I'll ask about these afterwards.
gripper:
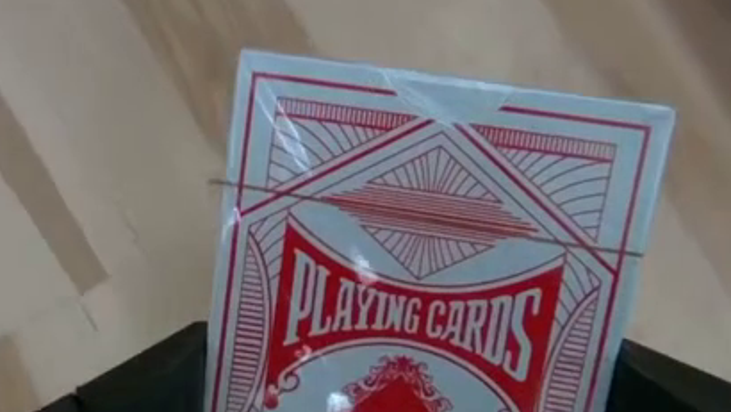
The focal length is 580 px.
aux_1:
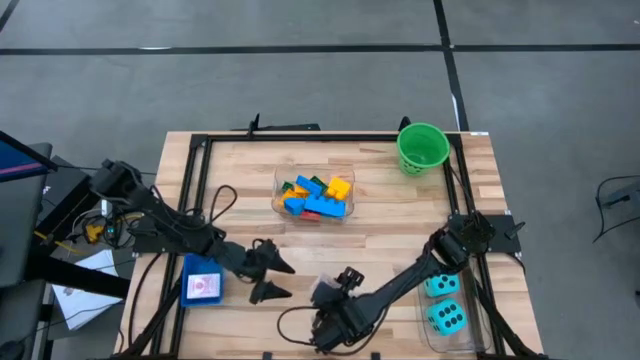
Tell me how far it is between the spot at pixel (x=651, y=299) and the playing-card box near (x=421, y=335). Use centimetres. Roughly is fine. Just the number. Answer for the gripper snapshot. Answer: 15
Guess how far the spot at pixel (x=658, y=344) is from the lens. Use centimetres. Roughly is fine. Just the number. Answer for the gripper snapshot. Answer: 20
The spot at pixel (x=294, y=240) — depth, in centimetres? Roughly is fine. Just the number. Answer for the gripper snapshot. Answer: 9
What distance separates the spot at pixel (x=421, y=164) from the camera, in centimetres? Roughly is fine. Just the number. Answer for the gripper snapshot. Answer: 9
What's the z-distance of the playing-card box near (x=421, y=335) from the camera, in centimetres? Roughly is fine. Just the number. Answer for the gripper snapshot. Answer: 9
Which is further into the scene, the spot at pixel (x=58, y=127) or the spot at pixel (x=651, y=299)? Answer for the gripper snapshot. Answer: spot at pixel (x=651, y=299)
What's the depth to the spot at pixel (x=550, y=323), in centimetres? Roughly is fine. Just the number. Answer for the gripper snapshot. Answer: 9
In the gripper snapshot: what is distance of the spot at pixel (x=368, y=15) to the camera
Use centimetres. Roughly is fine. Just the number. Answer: 20
